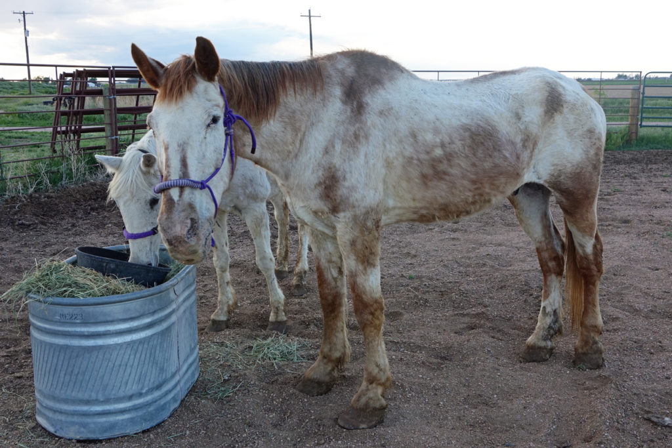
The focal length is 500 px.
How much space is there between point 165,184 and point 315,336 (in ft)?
7.20

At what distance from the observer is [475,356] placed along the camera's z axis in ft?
11.5

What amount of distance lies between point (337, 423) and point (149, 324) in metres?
1.18

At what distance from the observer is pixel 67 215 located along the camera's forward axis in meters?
7.39

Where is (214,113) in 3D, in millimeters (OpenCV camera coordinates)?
(-542, -496, 2217)

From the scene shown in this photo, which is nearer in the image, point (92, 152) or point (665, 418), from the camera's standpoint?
point (665, 418)

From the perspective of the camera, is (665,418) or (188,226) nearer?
(188,226)

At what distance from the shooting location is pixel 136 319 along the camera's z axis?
2.54m

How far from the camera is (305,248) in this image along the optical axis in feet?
16.8

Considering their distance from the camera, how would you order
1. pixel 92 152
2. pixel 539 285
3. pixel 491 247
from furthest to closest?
pixel 92 152 > pixel 491 247 > pixel 539 285

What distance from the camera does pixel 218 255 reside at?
4219 mm

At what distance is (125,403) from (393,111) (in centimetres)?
213

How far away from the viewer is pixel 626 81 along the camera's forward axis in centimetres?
1591

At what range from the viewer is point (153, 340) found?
263 cm

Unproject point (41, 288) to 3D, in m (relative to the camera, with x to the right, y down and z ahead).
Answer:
(-1.52, 0.33, 2.55)

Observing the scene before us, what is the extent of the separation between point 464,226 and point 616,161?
6224 millimetres

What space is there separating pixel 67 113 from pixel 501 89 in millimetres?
9772

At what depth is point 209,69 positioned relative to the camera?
86.1 inches

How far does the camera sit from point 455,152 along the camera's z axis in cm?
293

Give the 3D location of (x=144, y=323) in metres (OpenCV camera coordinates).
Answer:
(-0.99, 0.52, 2.56)

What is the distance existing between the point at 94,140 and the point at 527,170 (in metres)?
14.6

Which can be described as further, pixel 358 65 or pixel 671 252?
pixel 671 252

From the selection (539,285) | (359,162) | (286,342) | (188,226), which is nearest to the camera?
(188,226)
